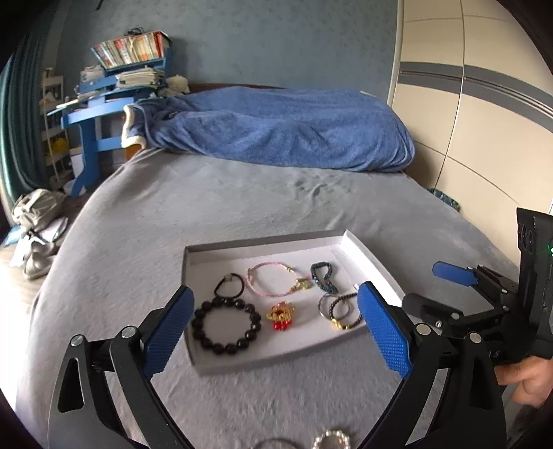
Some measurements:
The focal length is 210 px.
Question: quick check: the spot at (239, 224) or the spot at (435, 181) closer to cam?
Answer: The spot at (239, 224).

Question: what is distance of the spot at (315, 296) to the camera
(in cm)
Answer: 29.8 centimetres.

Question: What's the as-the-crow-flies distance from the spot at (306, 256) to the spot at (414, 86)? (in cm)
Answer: 193.3 centimetres.

